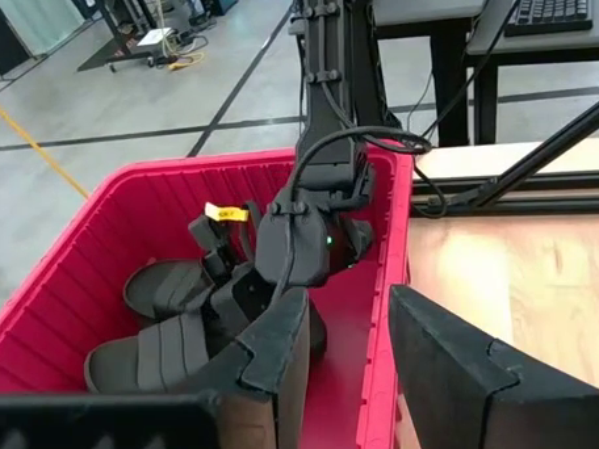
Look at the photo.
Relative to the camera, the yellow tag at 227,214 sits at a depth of 0.45 m.
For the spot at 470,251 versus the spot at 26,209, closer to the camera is the spot at 470,251.
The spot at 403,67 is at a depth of 2.86 m.
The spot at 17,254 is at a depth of 2.43 m.
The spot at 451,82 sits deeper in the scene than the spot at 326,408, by 0.50 m.
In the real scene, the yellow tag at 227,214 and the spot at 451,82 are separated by 0.78 m, point to point.
